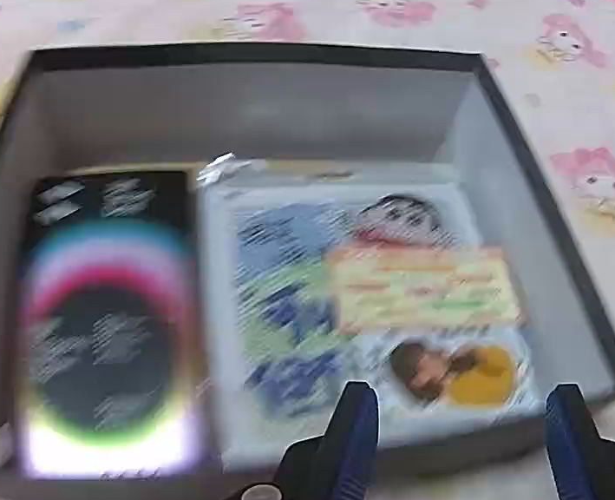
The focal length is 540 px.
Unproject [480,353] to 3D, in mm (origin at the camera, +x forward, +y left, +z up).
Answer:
(271, -92, -56)

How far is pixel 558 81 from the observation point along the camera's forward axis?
44.7 centimetres

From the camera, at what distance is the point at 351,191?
1.066 ft

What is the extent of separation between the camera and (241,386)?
9.86 inches

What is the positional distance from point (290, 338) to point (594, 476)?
20.0cm

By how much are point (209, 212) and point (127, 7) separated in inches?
10.32

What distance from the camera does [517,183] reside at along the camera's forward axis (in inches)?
11.39

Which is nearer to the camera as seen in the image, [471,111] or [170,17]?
[471,111]

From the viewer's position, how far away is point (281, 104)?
0.33 metres

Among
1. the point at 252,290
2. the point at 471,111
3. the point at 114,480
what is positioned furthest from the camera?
the point at 471,111

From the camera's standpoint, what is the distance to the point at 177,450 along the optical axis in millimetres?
229

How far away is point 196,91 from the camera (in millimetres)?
314

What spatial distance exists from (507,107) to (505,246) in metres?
0.09

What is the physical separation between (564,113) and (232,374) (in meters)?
0.36

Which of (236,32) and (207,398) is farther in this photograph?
(236,32)

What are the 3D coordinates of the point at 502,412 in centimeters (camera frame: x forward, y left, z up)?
(25.2, -9.8, -8.5)

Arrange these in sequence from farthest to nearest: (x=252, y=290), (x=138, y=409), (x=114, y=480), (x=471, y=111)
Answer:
1. (x=471, y=111)
2. (x=252, y=290)
3. (x=138, y=409)
4. (x=114, y=480)

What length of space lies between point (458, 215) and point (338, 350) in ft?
0.41

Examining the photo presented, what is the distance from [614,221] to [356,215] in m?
0.20

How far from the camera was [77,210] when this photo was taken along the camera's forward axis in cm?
28.9

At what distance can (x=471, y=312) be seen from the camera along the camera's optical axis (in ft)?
0.93

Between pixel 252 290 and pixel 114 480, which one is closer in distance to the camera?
pixel 114 480

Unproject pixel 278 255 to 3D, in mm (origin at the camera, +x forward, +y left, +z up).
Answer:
(294, 16, -3)
